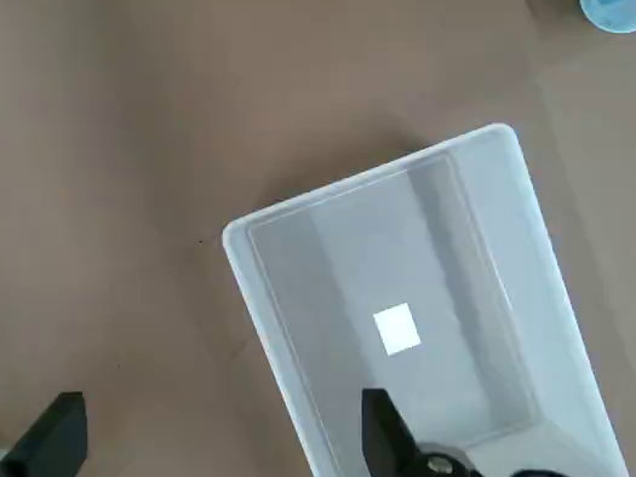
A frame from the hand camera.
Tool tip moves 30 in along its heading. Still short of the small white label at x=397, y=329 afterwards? Nope
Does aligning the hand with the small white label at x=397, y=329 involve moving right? Yep
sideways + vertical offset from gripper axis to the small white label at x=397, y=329 Right: 6.0 in, then down: 3.3 in
